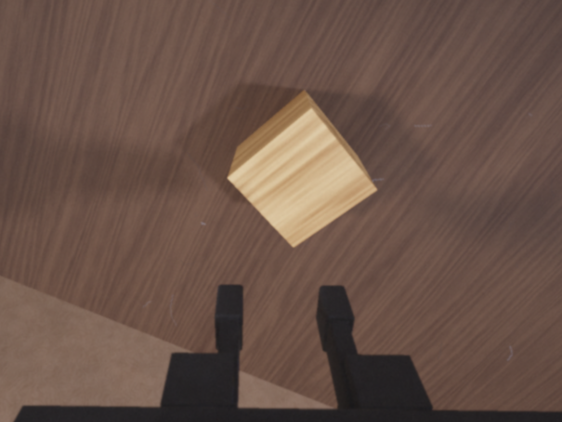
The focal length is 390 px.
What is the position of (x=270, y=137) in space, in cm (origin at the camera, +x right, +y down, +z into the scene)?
(-0.5, -3.3, 17.5)

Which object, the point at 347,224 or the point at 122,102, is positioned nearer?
the point at 122,102

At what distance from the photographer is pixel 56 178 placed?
224 millimetres

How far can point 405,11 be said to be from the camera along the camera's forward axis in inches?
7.45

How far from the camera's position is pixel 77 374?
1.869 ft

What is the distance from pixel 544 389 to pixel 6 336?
66.5 cm

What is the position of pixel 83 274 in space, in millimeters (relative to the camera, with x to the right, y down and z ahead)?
(-136, 44, 256)

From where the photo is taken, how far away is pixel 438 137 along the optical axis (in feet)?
0.71

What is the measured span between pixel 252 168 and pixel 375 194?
90mm

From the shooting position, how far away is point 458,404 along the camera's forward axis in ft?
1.01

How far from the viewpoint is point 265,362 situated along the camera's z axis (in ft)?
0.96

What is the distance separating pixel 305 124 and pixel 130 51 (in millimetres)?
104

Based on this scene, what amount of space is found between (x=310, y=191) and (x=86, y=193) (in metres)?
0.14

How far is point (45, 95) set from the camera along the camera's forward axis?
0.665ft

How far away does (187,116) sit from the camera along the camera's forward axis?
209 millimetres

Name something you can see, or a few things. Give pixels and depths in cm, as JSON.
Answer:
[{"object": "block", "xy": [299, 171], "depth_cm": 17.3}]
